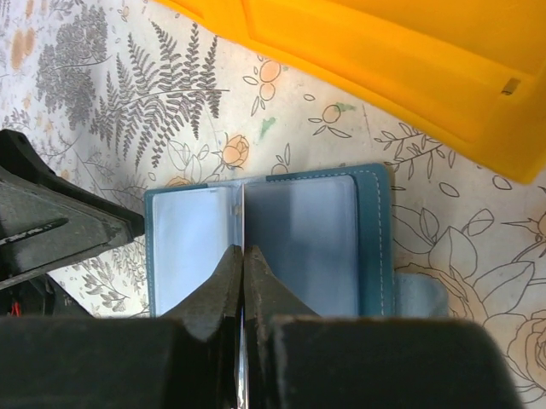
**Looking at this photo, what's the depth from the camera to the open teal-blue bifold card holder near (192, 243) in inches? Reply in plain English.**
It's roughly 8.0 in from the lens.

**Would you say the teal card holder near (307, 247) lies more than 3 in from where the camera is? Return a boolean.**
true

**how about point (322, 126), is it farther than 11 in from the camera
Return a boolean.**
false

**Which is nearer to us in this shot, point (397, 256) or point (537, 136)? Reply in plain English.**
I'd say point (537, 136).

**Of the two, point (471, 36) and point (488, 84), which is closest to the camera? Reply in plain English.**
Point (488, 84) is in front.

